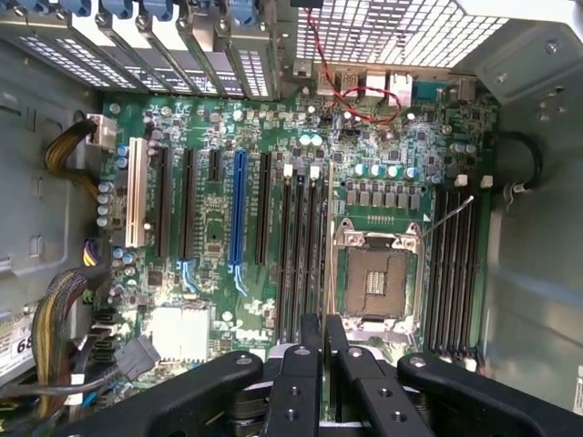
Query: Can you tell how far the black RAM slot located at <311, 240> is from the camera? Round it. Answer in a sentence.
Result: The estimated depth of the black RAM slot located at <311, 240> from the camera is 29 centimetres.
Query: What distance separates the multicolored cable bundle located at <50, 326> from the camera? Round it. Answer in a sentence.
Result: The depth of the multicolored cable bundle located at <50, 326> is 21 centimetres.
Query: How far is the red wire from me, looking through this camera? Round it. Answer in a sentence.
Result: The camera depth at the red wire is 23 centimetres.
